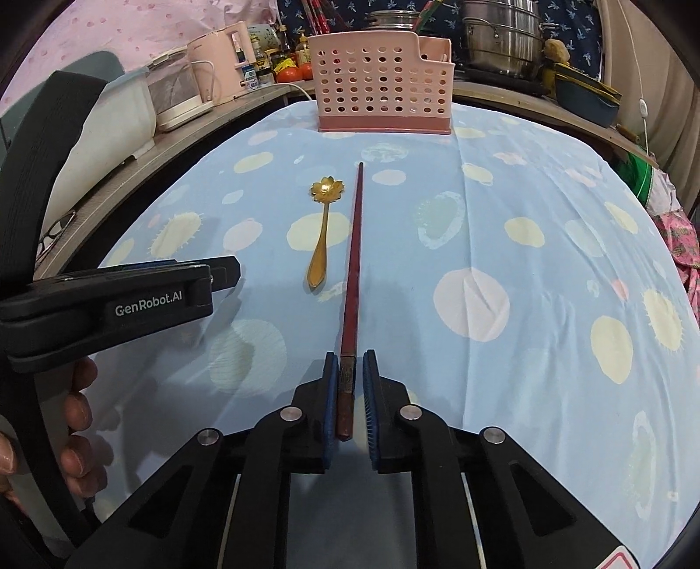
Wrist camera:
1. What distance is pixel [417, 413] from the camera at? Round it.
About 3 in
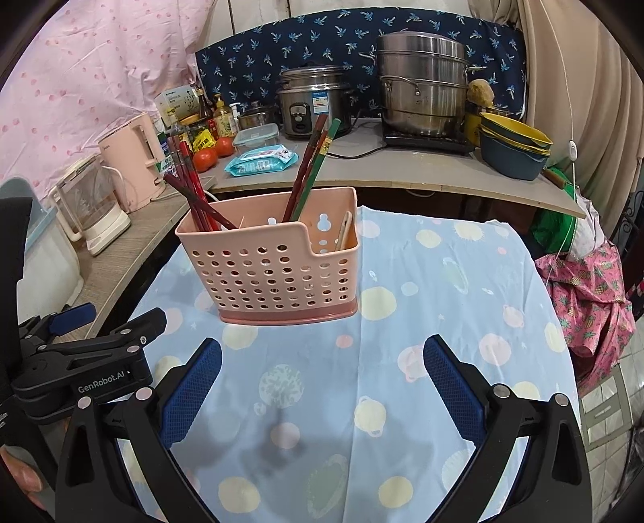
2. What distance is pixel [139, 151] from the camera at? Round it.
About 18 in
